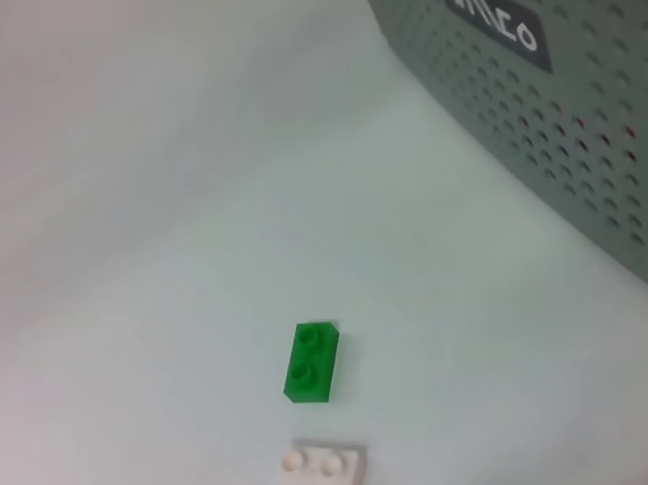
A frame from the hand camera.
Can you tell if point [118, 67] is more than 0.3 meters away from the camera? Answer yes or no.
yes

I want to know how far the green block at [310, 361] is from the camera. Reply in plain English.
In this image, the depth of the green block at [310, 361] is roughly 0.305 meters.

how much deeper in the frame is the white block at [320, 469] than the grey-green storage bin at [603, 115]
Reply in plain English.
Along the viewing axis, the white block at [320, 469] lies beyond the grey-green storage bin at [603, 115] by 0.063 meters.

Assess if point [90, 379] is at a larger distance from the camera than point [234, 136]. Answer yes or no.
no

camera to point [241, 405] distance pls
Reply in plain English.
Point [241, 405] lies at roughly 0.317 meters from the camera.

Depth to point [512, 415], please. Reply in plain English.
The camera depth at point [512, 415] is 0.270 meters.

